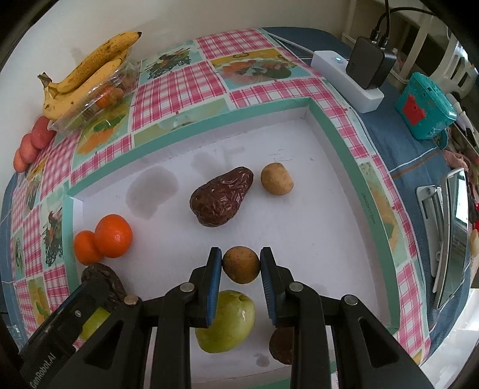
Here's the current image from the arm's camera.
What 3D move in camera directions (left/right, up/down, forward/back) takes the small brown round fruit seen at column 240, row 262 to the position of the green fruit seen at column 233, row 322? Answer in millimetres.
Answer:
4 left, then 34 down, then 19 back
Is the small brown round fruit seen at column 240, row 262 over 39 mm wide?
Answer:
no
